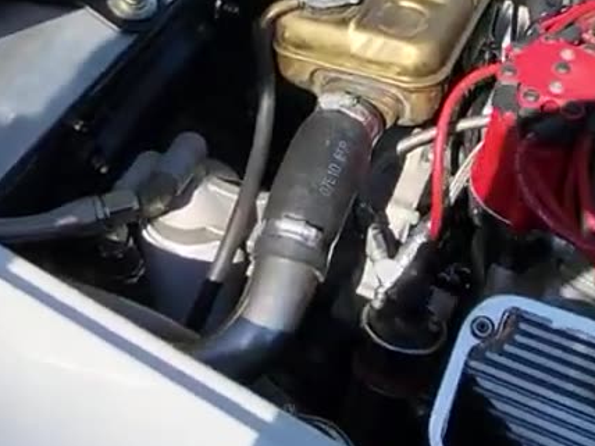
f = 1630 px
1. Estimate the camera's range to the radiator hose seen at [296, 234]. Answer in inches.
~44.8 inches
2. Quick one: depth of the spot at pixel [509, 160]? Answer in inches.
~44.6 inches
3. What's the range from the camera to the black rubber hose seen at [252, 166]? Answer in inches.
~48.8 inches
